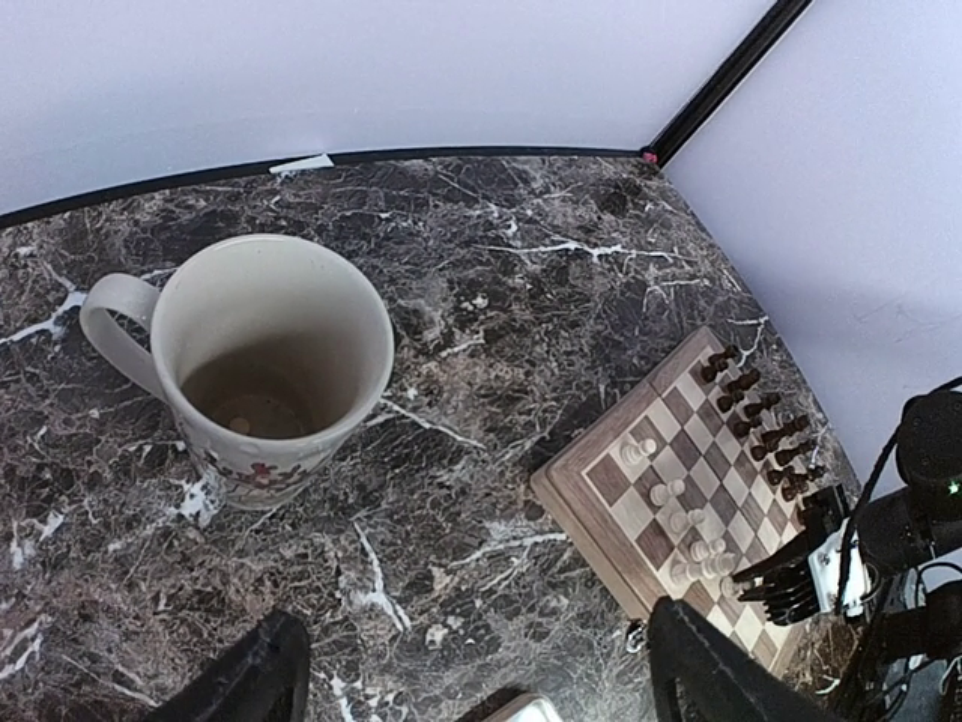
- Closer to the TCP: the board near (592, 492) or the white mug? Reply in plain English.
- From the fingertips, the nearer of the board and the white mug is the white mug.
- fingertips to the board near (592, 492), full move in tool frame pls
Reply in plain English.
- In the end effector's frame, the offset from the fingertips to the board near (592, 492) is 8.3 centimetres to the right, 13.6 centimetres down and 21.7 centimetres forward.
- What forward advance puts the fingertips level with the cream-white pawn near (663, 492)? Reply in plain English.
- In the gripper's forward direction, the gap from the tips to the cream-white pawn near (663, 492) measures 23.3 centimetres.
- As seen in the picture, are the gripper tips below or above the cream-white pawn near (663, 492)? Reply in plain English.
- The gripper tips appear below the cream-white pawn near (663, 492) in the picture.
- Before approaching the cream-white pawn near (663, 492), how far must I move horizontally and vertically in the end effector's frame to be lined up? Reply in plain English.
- Aligning the claw with the cream-white pawn near (663, 492) in the gripper's frame takes 14.5 centimetres to the right and 15.2 centimetres down.
